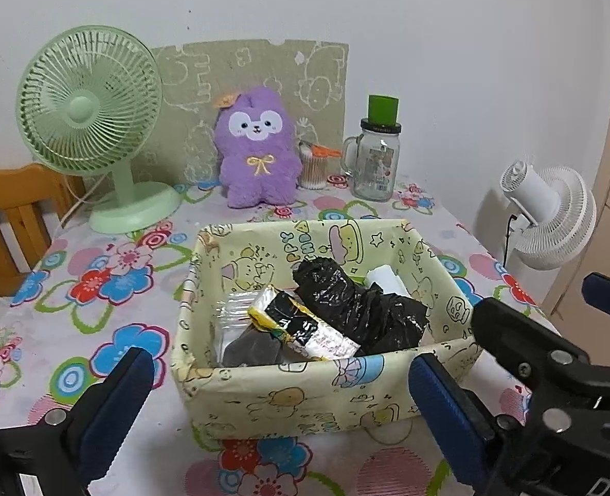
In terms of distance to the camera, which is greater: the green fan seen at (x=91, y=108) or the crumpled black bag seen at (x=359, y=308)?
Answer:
the green fan
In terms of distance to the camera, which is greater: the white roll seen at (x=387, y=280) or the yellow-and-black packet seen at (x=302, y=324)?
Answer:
the white roll
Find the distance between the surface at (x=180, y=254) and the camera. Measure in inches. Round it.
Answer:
about 16 inches
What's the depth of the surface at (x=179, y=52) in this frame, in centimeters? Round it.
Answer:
about 47 centimeters
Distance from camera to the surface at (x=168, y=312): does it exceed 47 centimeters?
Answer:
no
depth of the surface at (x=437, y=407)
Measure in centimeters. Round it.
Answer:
about 8 centimeters
